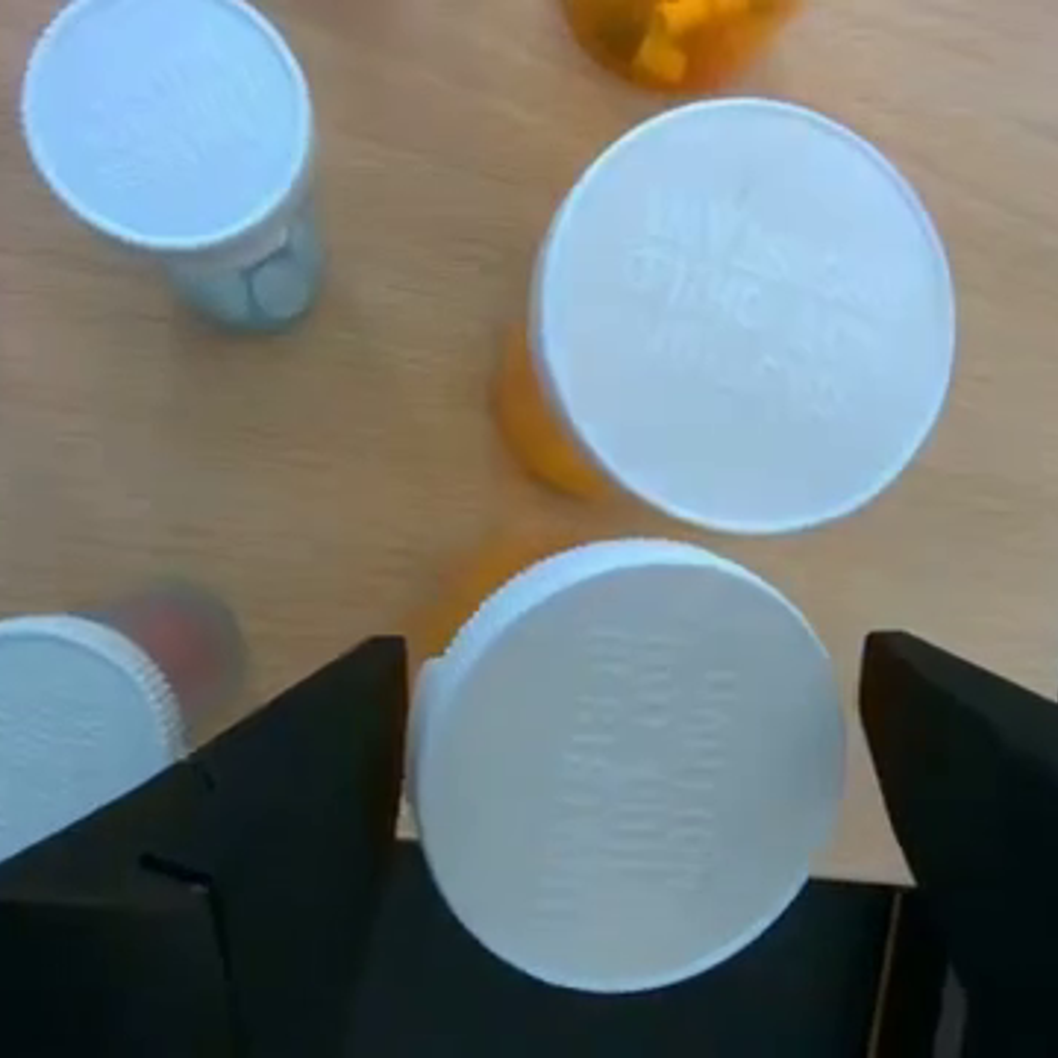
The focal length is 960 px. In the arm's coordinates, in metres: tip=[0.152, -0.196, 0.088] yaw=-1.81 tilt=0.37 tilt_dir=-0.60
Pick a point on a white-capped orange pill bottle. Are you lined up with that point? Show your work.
White-capped orange pill bottle: at (633, 771)
Going straight down, the gripper lands at: (662, 691)
Offset right in the image ≈ -0.006 m
Offset up in the image ≈ -0.005 m
Image right, in the arm's axes = (cos(yaw), sin(yaw)) = (cos(-1.81), sin(-1.81)) = (-0.237, -0.972)
Image up, in the arm's axes = (-sin(yaw), cos(yaw)) = (0.972, -0.237)
Move = offset right × image right + offset up × image up = -0.006 × (-0.237, -0.972) + (-0.005) × (0.972, -0.237) = (-0.003, 0.007) m
New position = tip + move = (0.152, -0.196) + (-0.003, 0.007) = (0.149, -0.189) m
Length of the move = √((-0.003)² + 0.007²) = 0.008 m
Lined up (within 0.02 m)? 0.008 < 0.02, so yes
